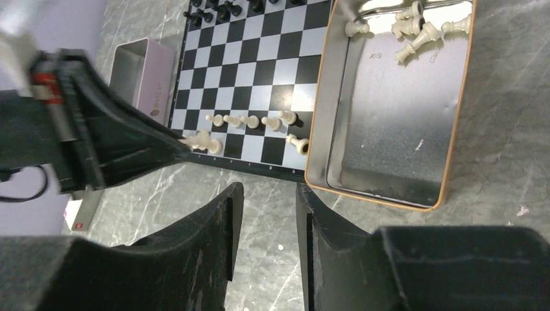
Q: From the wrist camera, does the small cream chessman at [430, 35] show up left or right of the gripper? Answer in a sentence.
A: Relative to the end effector, the small cream chessman at [430, 35] falls on the right.
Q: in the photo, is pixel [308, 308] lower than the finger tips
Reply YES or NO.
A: YES.
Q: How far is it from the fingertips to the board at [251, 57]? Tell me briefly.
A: Distance from the fingertips to the board: 10.4 in.
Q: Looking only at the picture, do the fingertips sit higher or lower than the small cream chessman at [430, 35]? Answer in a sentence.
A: The fingertips are lower in the picture.
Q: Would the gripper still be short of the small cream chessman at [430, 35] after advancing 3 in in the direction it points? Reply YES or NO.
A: YES
